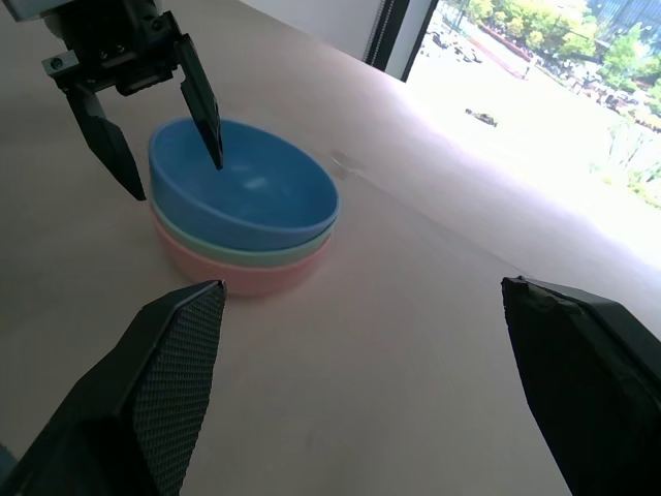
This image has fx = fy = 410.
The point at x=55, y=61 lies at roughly 22.9 centimeters from the camera.
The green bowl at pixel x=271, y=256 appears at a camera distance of 26.0 centimeters.
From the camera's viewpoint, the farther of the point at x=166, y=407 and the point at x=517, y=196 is the point at x=517, y=196.
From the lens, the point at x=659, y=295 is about 45.4 centimeters away.
